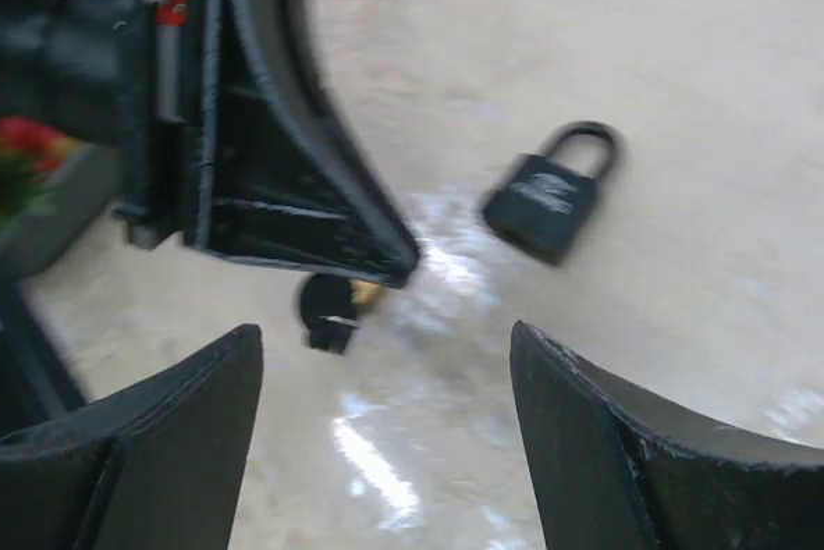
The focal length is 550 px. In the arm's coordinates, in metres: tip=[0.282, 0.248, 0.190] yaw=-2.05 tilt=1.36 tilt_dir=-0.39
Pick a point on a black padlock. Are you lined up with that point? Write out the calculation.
Black padlock: pixel (537, 210)
Where the gripper would land, going straight down: (517, 436)
Gap right in the picture ~ 0.031 m
Gap up in the picture ~ 0.113 m
Picture right, in the arm's axes = (cos(yaw), sin(yaw)) = (cos(-2.05), sin(-2.05)) = (-0.461, -0.887)
Picture up, in the arm's axes = (-sin(yaw), cos(yaw)) = (0.887, -0.461)
Move = gap right * picture right + gap up * picture up = 0.031 * (-0.461, -0.887) + 0.113 * (0.887, -0.461) = (0.086, -0.080) m
New position = tip + move = (0.282, 0.248) + (0.086, -0.080) = (0.368, 0.168) m
Distance to move = sqrt(0.086**2 + (-0.080)**2) = 0.117 m
Lined up (within 0.02 m)? 0.117 >= 0.02, so no
